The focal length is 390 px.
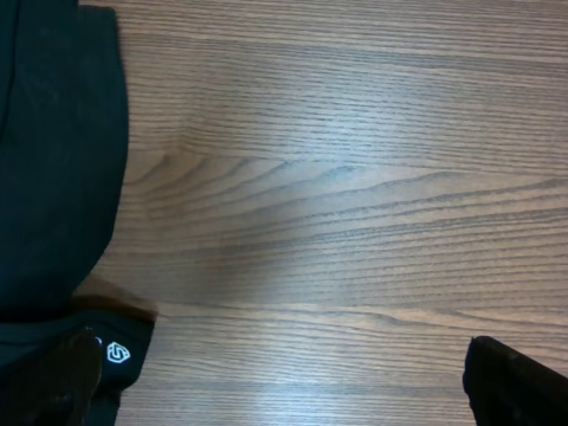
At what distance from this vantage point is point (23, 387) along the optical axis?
0.225 feet

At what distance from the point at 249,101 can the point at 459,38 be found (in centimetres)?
17.5

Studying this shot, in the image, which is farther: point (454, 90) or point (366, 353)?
point (366, 353)

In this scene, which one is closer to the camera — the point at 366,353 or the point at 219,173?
the point at 219,173

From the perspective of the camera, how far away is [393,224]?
32.2 centimetres

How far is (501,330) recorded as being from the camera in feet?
1.113

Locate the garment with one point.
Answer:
[53, 178]

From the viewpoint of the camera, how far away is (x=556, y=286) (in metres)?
0.336

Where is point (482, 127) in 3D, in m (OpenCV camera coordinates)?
(0.163, -0.071, 0.315)

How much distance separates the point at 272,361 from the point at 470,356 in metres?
0.262

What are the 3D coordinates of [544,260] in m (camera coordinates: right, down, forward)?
(0.228, 0.042, 0.333)

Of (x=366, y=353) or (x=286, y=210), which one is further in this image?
(x=366, y=353)

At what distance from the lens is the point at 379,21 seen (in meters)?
0.300

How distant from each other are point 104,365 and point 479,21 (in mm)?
409

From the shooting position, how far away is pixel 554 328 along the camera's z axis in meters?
0.342

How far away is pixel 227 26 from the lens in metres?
0.295

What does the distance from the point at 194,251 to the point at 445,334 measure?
230mm

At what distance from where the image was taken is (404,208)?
0.320 m
